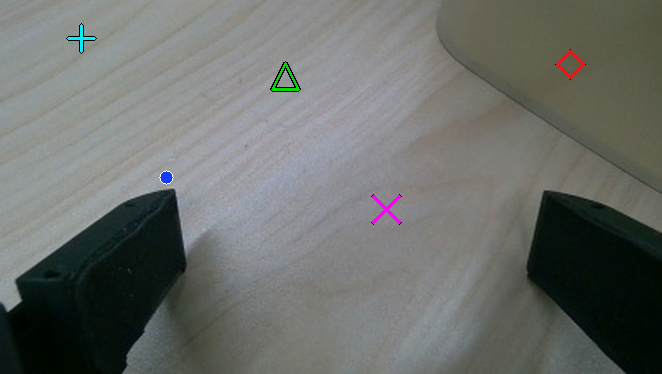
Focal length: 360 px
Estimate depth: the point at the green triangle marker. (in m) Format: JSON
{"answer_m": 0.130}

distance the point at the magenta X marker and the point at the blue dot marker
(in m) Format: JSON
{"answer_m": 0.069}

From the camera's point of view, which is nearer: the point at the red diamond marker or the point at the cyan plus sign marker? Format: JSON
{"answer": "point at the red diamond marker"}

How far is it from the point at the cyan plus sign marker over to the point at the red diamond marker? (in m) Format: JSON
{"answer_m": 0.172}

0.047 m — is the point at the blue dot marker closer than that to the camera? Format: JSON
{"answer": false}

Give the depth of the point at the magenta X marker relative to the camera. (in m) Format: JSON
{"answer_m": 0.108}

